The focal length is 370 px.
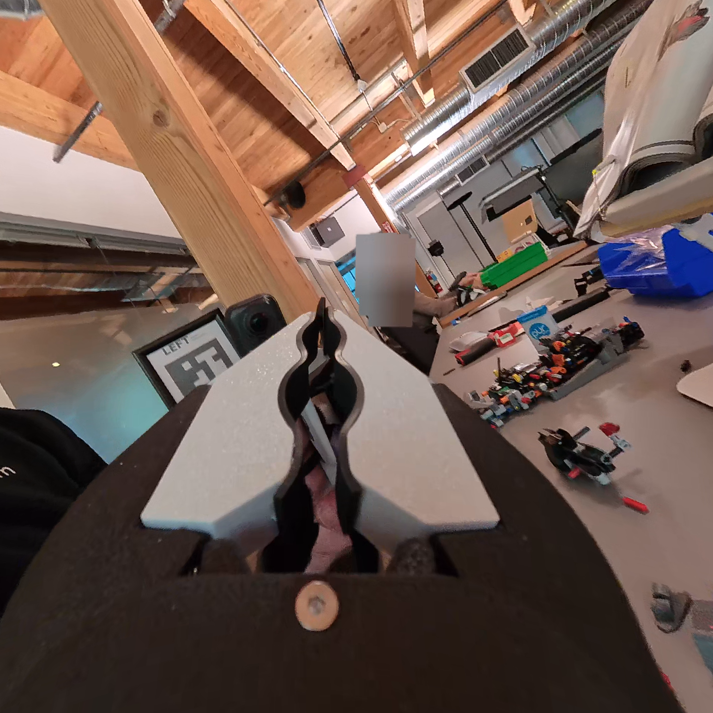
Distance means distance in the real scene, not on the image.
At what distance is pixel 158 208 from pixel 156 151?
2484 millimetres

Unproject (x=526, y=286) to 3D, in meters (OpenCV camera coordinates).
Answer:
(0.747, -0.319, 1.754)

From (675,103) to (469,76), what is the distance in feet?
16.496

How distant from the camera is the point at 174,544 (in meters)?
0.058

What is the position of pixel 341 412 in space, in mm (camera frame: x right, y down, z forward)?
(-11, 32, 219)

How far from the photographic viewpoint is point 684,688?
0.176 m

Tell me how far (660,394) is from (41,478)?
1.901 feet

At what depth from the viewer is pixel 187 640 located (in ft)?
0.147

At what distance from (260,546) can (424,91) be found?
220.00 inches

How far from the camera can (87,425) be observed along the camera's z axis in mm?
2684

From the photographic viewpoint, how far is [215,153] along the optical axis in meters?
0.881

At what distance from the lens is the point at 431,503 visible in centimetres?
6.9

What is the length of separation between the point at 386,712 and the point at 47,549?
0.180 ft

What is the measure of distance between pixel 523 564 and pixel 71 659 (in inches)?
2.48

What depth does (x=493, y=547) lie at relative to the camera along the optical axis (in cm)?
6.3

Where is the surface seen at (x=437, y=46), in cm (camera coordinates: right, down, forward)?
(93.0, -371.0, 447.7)

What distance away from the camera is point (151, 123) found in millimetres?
840

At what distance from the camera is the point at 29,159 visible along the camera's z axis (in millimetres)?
2006
